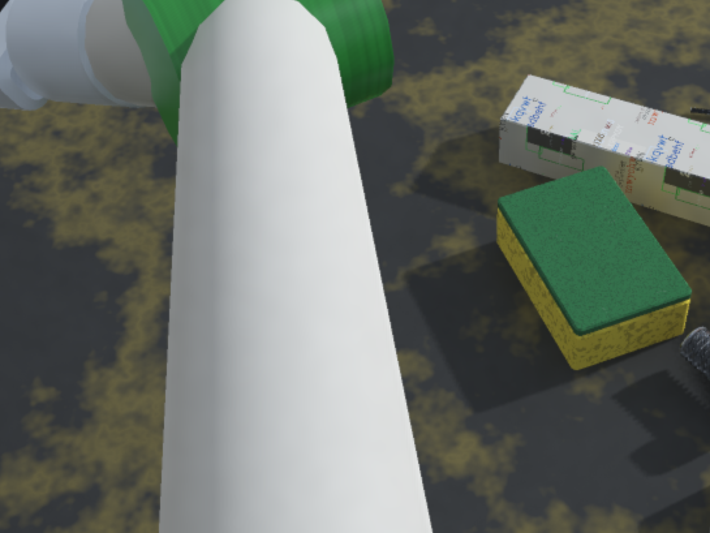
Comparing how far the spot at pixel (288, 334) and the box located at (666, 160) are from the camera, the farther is the box located at (666, 160).
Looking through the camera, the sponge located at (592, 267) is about 69.5 cm away.
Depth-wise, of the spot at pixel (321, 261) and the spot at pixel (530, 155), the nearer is the spot at pixel (321, 261).
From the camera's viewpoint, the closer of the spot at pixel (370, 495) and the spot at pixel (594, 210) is the spot at pixel (370, 495).
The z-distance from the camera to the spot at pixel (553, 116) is 77.2 cm.
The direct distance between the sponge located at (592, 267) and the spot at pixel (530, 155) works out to 11.3 cm.
